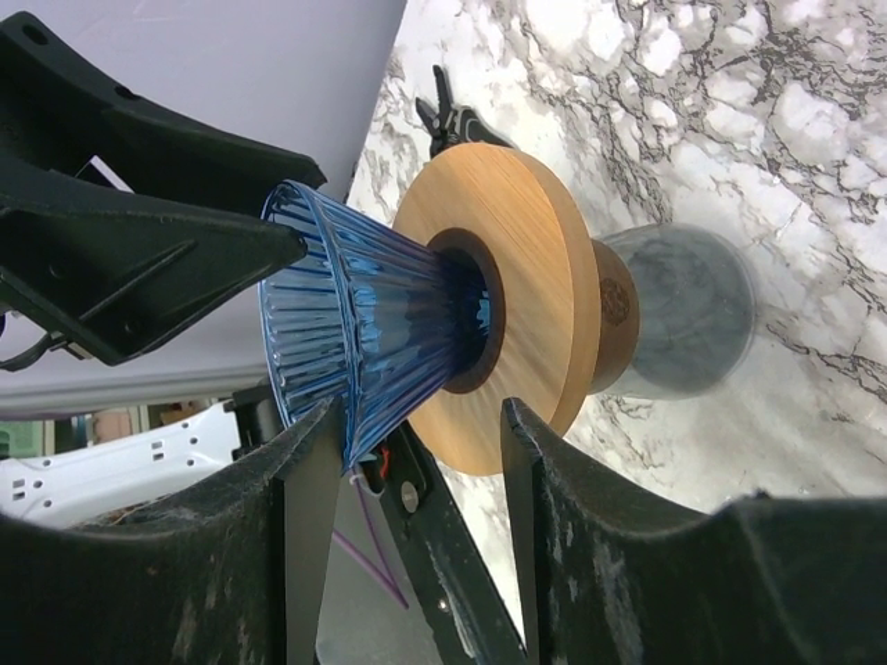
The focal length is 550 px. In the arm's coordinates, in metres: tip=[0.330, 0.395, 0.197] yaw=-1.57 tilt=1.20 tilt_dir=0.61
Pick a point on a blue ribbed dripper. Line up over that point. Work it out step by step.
Blue ribbed dripper: pixel (370, 322)
Going straight down, the gripper lands at: (426, 407)
Error right in the picture ≈ 0.001 m
Error up in the picture ≈ 0.023 m
Picture right, in the arm's axes = (cos(yaw), sin(yaw)) = (cos(-1.57), sin(-1.57)) = (0.001, -1.000)
Picture up, in the arm's axes = (-sin(yaw), cos(yaw)) = (1.000, 0.001)
Move = error right · picture right + error up · picture up = 0.001 · (0.001, -1.000) + 0.023 · (1.000, 0.001) = (0.023, -0.001) m
Target = tip + move = (0.330, 0.395) + (0.023, -0.001) = (0.353, 0.394) m
Length of the move = √(0.023² + (-0.001)²) = 0.023 m
Lined up already (within 0.02 m)? 0.023 ≥ 0.02, so no
